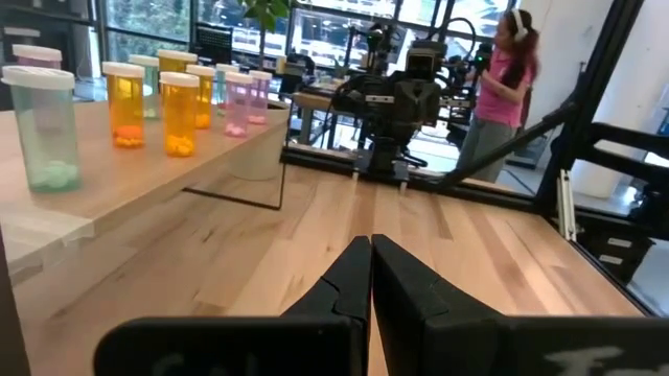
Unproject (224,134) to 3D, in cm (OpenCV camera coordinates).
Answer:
(-11.9, -6.0, 35.3)

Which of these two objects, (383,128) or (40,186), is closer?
(40,186)

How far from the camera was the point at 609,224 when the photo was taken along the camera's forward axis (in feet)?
2.363

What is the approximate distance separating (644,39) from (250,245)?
462.6 centimetres

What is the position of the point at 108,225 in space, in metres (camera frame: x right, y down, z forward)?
(-0.118, 0.017, 0.173)

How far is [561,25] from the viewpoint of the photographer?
3.512 m

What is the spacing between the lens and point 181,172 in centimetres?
24.0

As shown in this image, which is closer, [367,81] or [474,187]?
[367,81]

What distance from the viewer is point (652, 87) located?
11.319 ft

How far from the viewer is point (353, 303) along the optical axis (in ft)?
0.208

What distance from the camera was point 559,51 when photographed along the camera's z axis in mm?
3567

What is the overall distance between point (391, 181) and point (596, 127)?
0.415m

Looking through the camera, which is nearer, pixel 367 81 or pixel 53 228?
pixel 53 228

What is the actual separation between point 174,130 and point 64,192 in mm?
95

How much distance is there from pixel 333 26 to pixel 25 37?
2852 mm

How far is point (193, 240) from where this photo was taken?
0.425 meters

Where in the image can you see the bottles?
[146, 99]

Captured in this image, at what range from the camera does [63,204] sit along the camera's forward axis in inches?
6.86
